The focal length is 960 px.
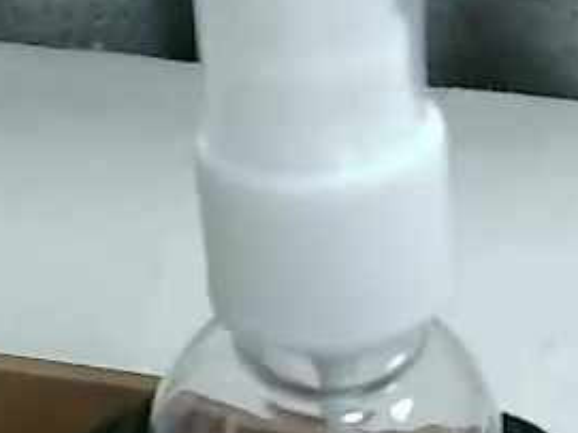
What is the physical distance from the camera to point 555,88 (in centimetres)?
29.9

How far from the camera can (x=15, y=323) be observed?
26.8 centimetres

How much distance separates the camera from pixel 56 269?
0.28 meters

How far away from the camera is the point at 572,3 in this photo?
0.28 m

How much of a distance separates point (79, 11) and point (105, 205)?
7.7 centimetres

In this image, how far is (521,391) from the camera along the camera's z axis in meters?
0.24

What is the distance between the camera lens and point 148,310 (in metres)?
0.27

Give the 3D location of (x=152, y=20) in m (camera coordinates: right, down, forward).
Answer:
(-0.045, -0.065, 0.335)

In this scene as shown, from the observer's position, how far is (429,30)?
30.6 cm

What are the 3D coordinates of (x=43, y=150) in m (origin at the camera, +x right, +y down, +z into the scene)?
(-0.080, -0.021, 0.324)

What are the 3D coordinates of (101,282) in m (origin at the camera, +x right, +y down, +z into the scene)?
(-0.054, 0.019, 0.277)

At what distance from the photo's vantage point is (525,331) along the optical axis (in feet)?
0.82

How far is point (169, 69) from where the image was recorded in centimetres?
35.5
